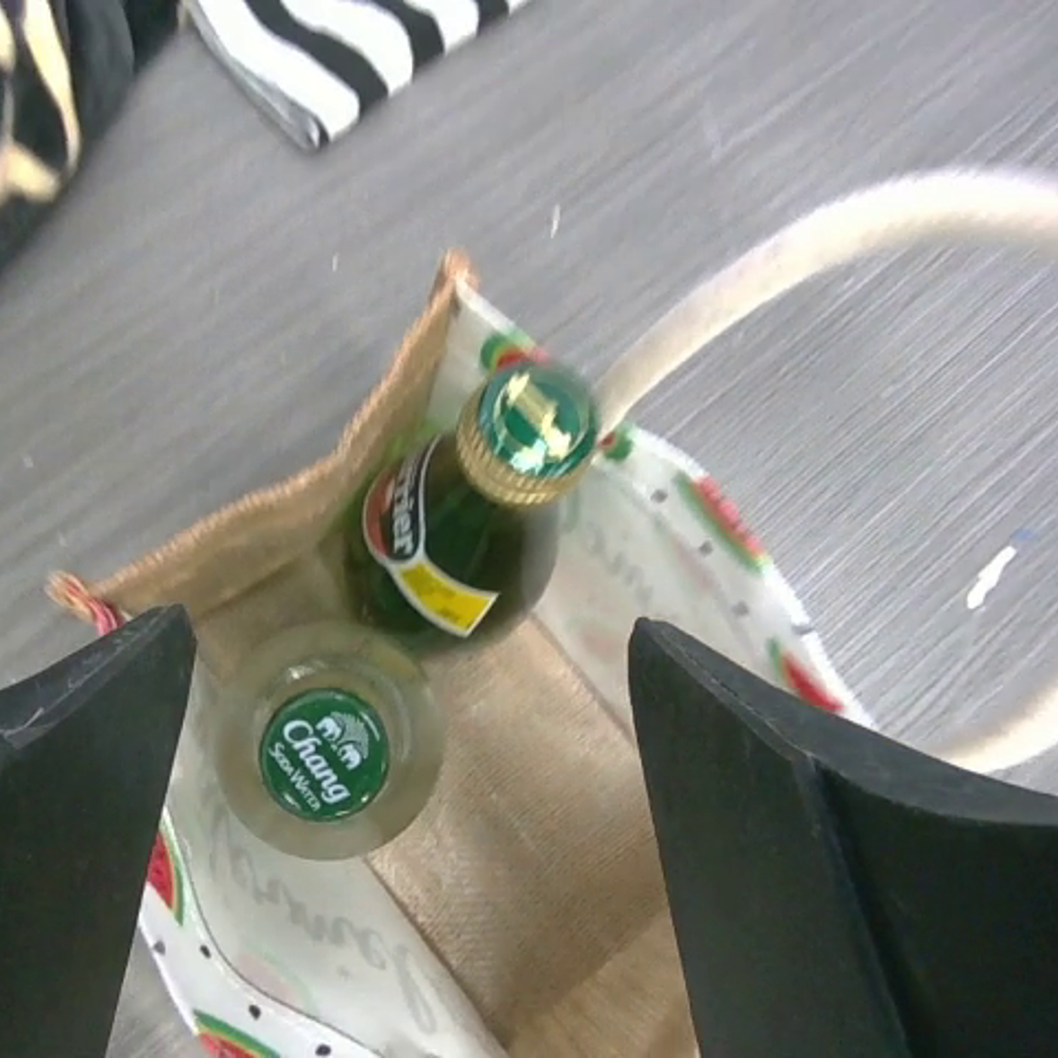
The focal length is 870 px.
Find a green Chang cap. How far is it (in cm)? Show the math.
Position in the image: (322, 757)
Edges: (324, 686), (324, 821)
Apparent span = 821 − 686 = 135 px
Real span ≈ 2.6 cm
Depth = focal length × real span ÷ apparent span = 870 × 2.6 ÷ 135 = 16.8 cm
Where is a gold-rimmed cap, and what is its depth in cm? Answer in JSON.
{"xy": [536, 426], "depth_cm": 17.0}
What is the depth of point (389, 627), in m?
0.262
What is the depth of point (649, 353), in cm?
18.3
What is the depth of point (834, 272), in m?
0.396
